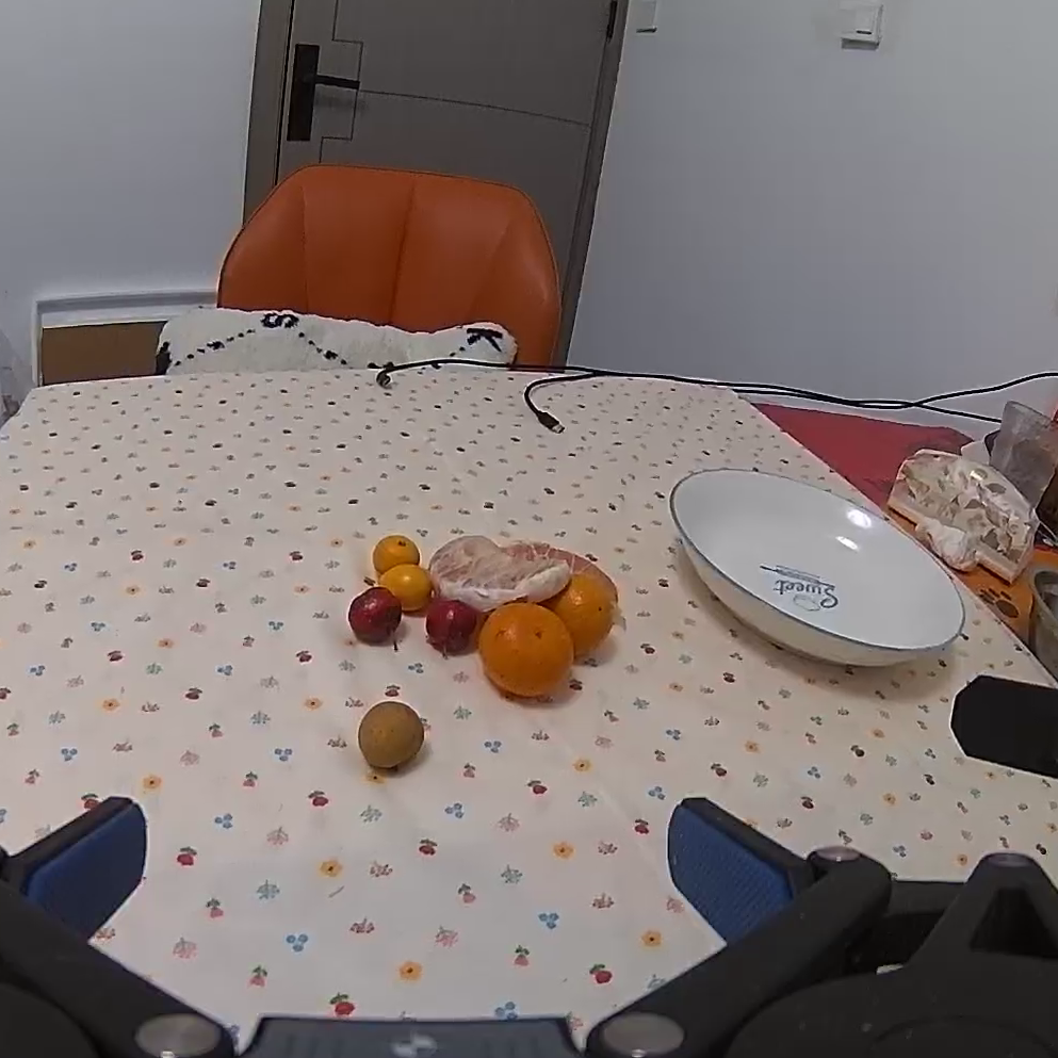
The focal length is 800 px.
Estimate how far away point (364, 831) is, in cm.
29.4
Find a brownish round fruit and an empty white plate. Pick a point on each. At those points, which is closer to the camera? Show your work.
Brownish round fruit: pixel (390, 734), depth ≈ 31.2 cm
Empty white plate: pixel (739, 503), depth ≈ 51.8 cm
Depths: 31.2 < 51.8
Answer: brownish round fruit
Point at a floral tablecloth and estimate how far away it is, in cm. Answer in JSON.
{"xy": [208, 546], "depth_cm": 43.6}
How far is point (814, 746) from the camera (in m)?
0.357
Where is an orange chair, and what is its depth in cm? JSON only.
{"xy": [393, 256], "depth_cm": 107.0}
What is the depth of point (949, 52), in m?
0.772
